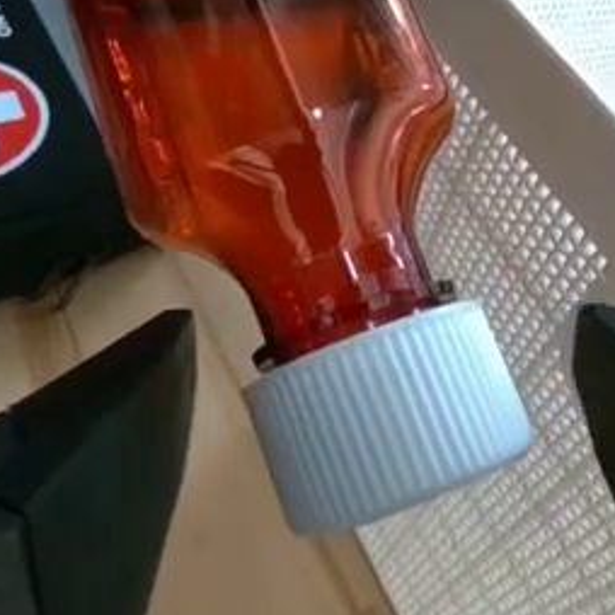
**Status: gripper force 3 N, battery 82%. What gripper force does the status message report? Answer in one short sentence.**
The gripper force is 3 N.

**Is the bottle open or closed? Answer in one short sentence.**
The bottle is closed.

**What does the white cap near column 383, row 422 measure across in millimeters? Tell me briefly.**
Somewhere near 19 mm.

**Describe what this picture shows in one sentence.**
A translucent reddish-orange bottle with a ribbed white cap is tilted cap-down between two dark gripper fingers, with a tan surface and a light mesh-textured material behind it.

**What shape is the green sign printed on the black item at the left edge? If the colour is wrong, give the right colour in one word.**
Red

